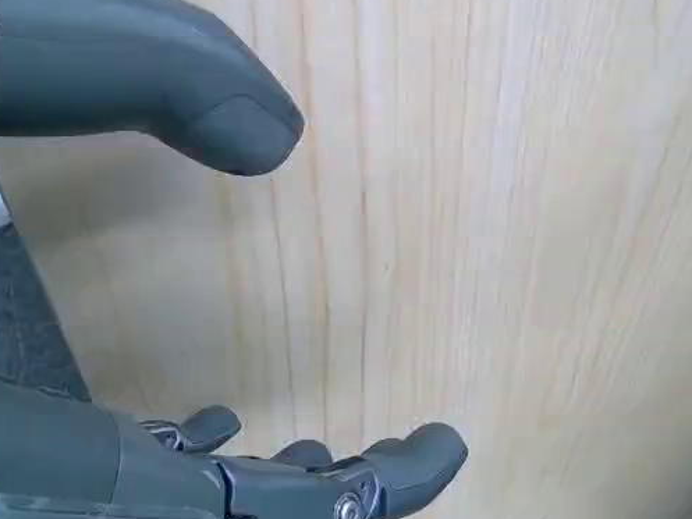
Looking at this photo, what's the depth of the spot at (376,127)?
17.1 centimeters

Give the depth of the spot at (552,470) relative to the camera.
36.7 centimeters

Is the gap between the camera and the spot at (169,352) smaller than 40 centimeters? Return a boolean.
true

